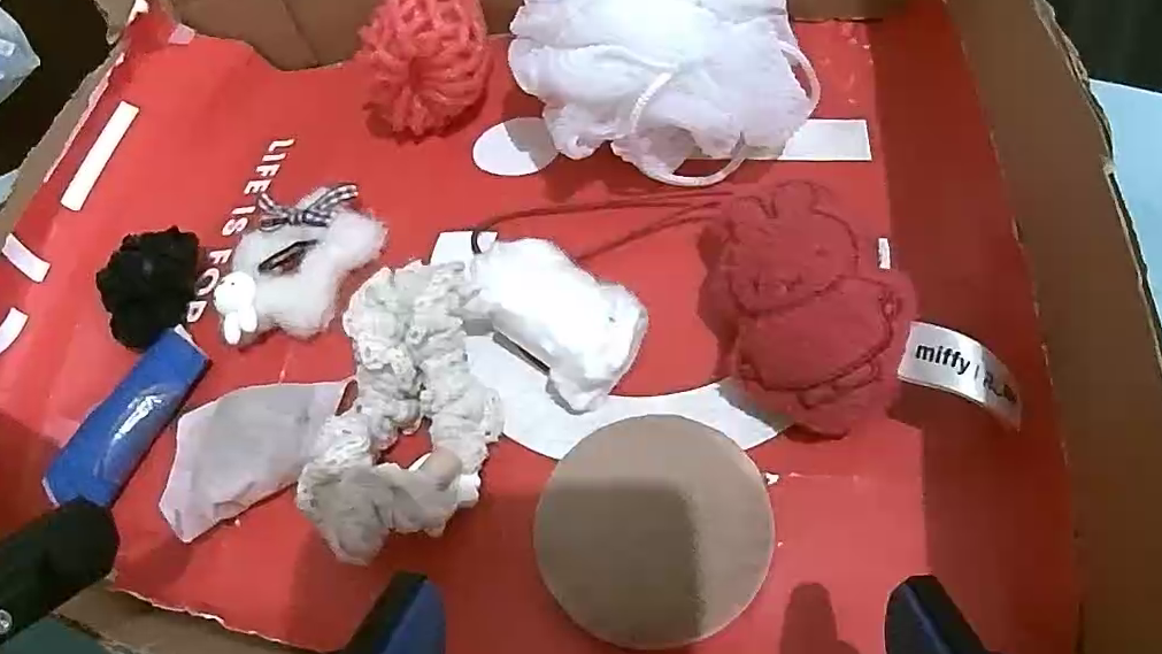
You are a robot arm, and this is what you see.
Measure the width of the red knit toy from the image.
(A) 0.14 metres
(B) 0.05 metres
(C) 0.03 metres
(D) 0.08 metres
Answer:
(B)
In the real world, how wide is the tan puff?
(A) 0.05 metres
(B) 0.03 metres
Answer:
(A)
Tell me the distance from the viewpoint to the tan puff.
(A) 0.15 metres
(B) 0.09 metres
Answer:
(A)
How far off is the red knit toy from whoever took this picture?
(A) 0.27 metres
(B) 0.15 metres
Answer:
(B)
